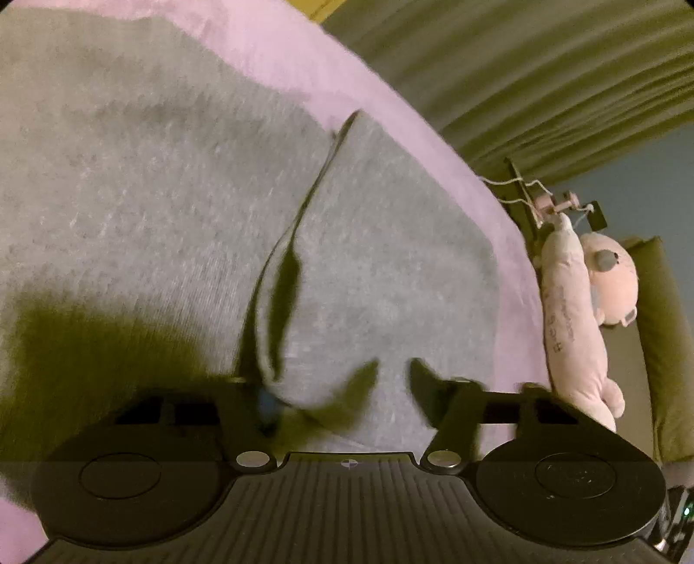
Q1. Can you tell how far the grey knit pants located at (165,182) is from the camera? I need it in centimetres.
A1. 12.0 cm.

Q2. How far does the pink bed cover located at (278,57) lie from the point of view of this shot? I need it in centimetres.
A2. 22.4 cm.

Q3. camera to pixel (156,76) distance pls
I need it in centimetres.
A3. 11.9 cm.

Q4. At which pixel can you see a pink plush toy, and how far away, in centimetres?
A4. (577,304), 62.0 cm

